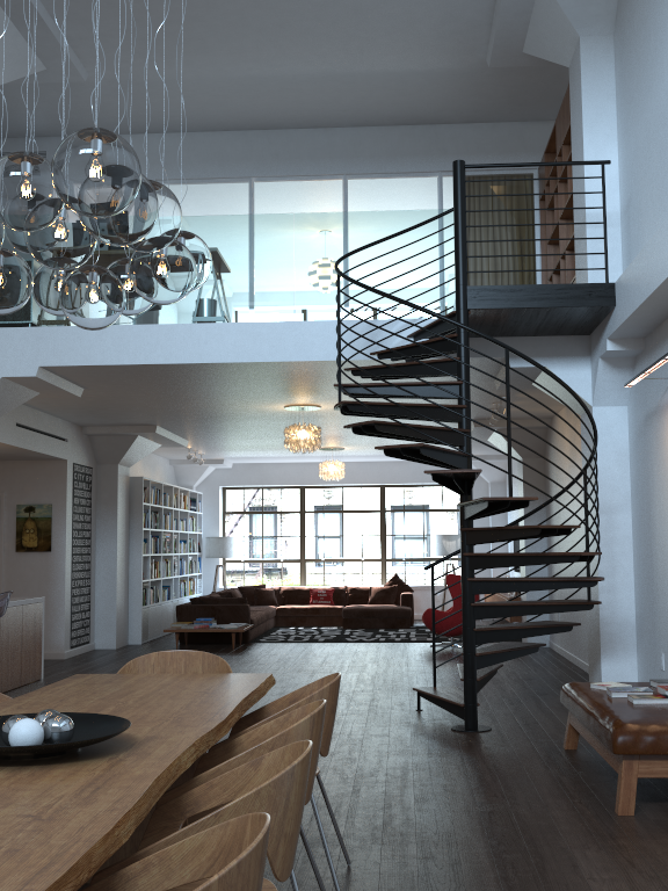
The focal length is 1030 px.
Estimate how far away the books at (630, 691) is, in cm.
615.8
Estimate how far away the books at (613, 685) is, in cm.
647.8
